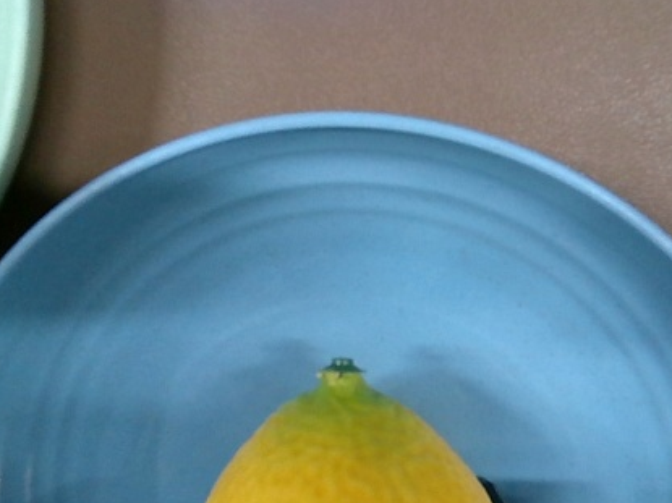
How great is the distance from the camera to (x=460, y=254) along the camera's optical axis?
0.453ft

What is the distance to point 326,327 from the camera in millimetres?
149

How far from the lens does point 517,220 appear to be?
0.130m

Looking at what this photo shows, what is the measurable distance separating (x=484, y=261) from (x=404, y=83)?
46mm

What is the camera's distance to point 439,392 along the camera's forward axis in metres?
0.146

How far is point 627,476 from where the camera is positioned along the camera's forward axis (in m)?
0.137

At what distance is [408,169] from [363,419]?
52 mm

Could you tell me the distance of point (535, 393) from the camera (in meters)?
0.141

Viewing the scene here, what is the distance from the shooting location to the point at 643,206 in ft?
0.457

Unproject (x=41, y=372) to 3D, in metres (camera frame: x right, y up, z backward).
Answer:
(-0.068, -0.028, -0.152)

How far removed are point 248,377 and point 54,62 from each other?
90mm

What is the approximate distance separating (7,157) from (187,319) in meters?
0.051

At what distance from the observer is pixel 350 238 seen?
14.3cm

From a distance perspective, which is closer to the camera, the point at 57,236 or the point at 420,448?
the point at 420,448

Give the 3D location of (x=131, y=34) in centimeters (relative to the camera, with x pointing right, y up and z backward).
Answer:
(-4.8, 5.1, -15.7)

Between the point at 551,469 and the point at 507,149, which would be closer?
the point at 507,149

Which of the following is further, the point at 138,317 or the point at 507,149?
the point at 138,317
